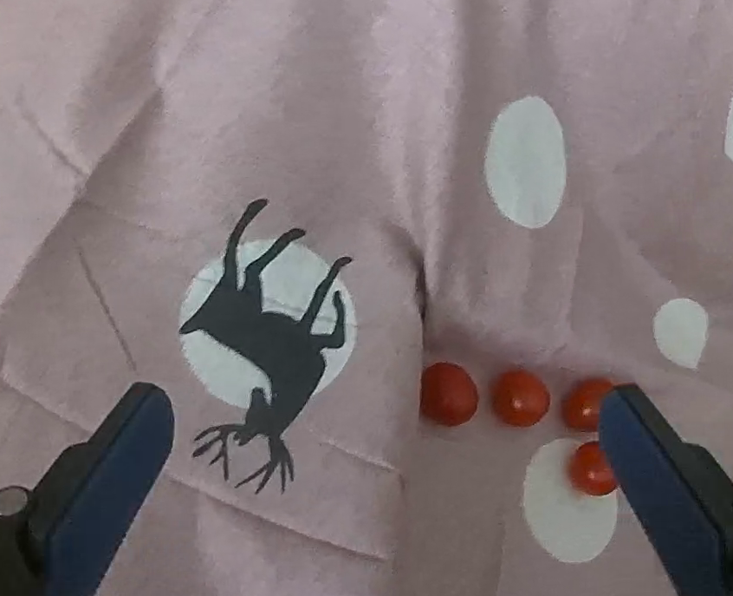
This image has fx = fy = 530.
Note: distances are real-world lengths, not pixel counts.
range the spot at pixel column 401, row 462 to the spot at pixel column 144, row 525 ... 0.097 m
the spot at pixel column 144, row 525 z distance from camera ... 0.166 m
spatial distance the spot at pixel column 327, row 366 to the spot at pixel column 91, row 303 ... 0.096 m
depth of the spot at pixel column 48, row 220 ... 0.176 m
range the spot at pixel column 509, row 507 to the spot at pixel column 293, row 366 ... 0.125 m
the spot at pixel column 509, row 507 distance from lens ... 0.236 m
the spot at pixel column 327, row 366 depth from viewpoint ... 0.210 m
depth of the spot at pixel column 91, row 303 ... 0.184 m
